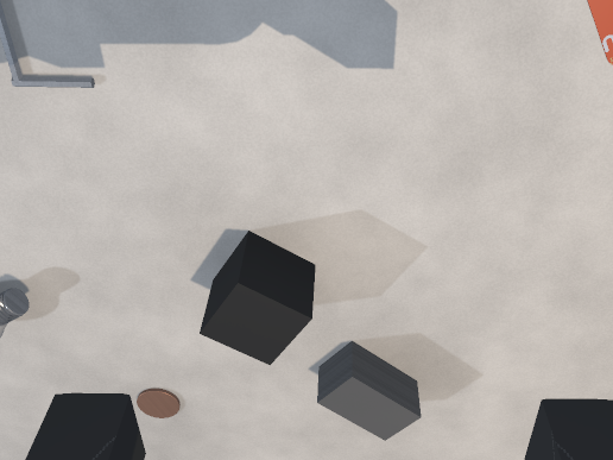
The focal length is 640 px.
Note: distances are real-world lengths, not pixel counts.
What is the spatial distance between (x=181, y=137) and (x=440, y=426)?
188mm

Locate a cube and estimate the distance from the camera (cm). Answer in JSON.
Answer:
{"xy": [259, 298], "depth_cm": 22.2}

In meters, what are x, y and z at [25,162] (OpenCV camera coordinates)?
(-0.100, -0.024, 0.229)

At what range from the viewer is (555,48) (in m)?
0.195

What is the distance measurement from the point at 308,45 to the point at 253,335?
10.4 cm

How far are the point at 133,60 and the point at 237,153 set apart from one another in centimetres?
4.5

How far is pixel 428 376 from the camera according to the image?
0.287 meters

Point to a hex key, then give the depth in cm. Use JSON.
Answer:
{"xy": [8, 42], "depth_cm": 20.0}

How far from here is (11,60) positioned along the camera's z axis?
203mm

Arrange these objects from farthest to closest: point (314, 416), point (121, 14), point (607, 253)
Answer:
1. point (314, 416)
2. point (607, 253)
3. point (121, 14)

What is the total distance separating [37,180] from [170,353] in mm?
97

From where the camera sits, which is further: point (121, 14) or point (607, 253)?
point (607, 253)

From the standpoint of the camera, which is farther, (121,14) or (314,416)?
(314,416)

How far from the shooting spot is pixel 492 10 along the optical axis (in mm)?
189

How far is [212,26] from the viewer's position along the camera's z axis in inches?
7.74

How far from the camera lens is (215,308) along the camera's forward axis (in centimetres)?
23.0

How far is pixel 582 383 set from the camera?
0.933 feet

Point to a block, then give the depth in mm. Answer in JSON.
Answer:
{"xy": [368, 391], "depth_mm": 264}

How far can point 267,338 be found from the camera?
234mm

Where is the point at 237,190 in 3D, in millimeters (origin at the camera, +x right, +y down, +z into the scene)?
(-25, -14, 232)

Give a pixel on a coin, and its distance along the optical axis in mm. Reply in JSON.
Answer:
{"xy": [158, 403], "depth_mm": 304}
